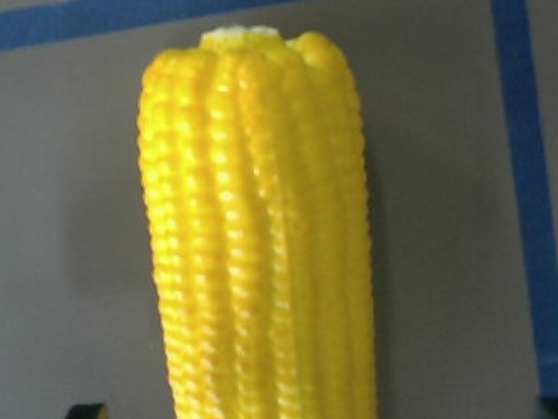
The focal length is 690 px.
### From where this photo was taken, how far away is pixel (x=138, y=226) in cm?
Approximately 18.8 cm

### Please tell me the depth of pixel (x=45, y=29) as seen from the camera. Measure in cm.
Approximately 17.5 cm

### Estimate, in the real 3D scene, the distance from pixel (x=12, y=257) to pixel (x=518, y=311). Measure in cm.
Approximately 14.3 cm

### How far away from the viewer does pixel (x=518, y=311) sit in cm?
Approximately 20.4 cm

